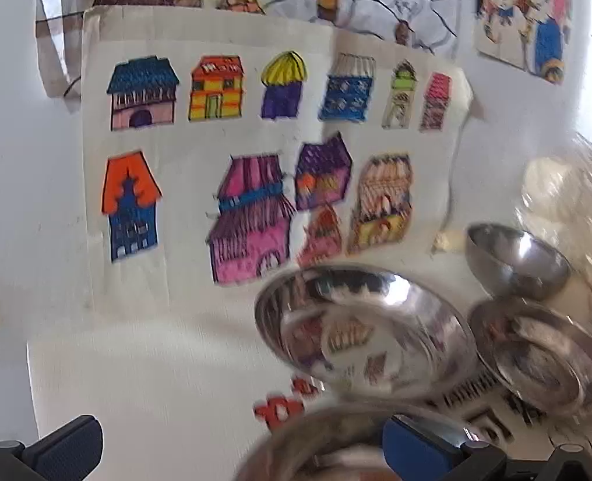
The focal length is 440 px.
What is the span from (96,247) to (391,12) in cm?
31.5

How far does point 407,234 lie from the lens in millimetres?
461

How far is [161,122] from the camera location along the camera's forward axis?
0.283 metres

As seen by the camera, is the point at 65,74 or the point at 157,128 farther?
the point at 157,128

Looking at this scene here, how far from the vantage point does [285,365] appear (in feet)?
0.979

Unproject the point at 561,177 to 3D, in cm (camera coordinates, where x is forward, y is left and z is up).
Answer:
(43.6, -30.8, 8.5)

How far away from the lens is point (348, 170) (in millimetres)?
391

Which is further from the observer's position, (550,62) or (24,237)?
(550,62)

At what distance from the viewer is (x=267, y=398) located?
0.269 m

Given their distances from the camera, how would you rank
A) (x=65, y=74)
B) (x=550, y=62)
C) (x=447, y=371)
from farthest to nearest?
(x=550, y=62), (x=447, y=371), (x=65, y=74)

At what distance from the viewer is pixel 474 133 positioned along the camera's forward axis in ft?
1.538

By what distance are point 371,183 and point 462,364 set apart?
0.621ft

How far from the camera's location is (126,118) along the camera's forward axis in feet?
0.879

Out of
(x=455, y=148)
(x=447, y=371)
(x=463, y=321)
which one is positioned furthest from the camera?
(x=455, y=148)

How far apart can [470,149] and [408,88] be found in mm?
134

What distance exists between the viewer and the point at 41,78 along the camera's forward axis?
227mm

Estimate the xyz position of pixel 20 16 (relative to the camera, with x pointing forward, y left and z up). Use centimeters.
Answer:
(20.4, 15.9, 14.8)

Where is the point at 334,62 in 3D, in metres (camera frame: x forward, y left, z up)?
(0.332, -0.034, 0.145)

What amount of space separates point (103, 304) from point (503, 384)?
31.7 cm

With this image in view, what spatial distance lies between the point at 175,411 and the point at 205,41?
24.8cm

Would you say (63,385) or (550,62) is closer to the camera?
(63,385)

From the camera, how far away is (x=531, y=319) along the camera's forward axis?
1.207 ft

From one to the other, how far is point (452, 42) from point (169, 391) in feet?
1.352
